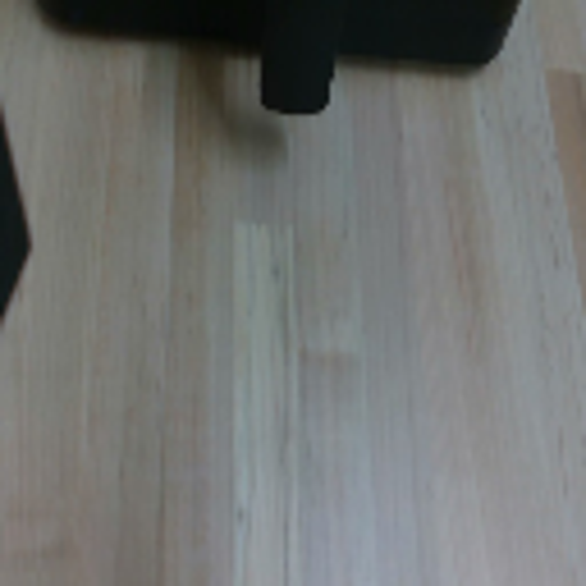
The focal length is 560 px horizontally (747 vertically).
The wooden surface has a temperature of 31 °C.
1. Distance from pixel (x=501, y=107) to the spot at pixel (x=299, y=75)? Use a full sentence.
The direct distance between the spot at pixel (x=299, y=75) and pixel (x=501, y=107) works out to 5.8 inches.
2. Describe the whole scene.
A light wooden surface made of narrow strips fills most of the view, and the picture is rather blurry. A black shape with a short piece sticking down from it crosses the top, and another dark pointed shape juts in from the left edge. No other objects are resting on the visible wood.
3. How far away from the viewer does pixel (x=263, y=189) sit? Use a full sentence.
The estimated depth of pixel (x=263, y=189) from the camera is 12.2 inches.
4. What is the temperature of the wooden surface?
31 °C
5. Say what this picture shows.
A blurry close view of a pale wooden surface made of long strips, with dark black shapes at the top and left edges.
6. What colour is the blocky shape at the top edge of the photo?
It is black.
